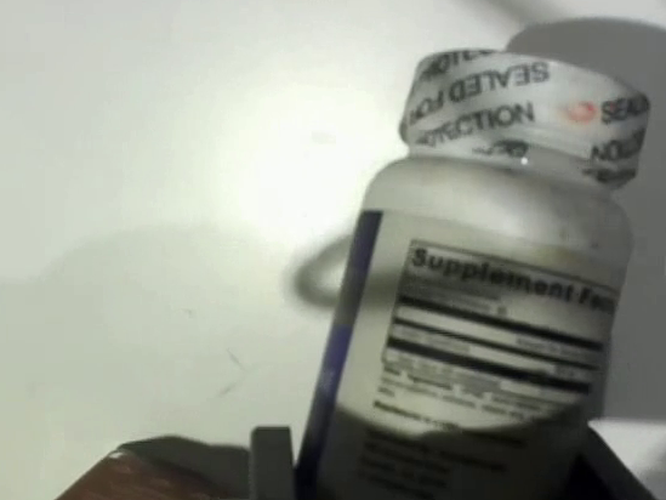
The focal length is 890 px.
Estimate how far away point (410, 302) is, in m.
0.137
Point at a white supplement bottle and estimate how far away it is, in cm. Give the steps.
Location: (466, 357)
Edge pixels: (342, 284), (608, 348)
Apparent span = √((608 − 342)² + (348 − 284)²) = 274 px
Physical span ≈ 4.3 cm
Depth = focal length × physical span / apparent span = 890 × 4.3 / 274 = 14.0 cm
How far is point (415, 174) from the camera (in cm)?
14.2
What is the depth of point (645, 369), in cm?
21.5
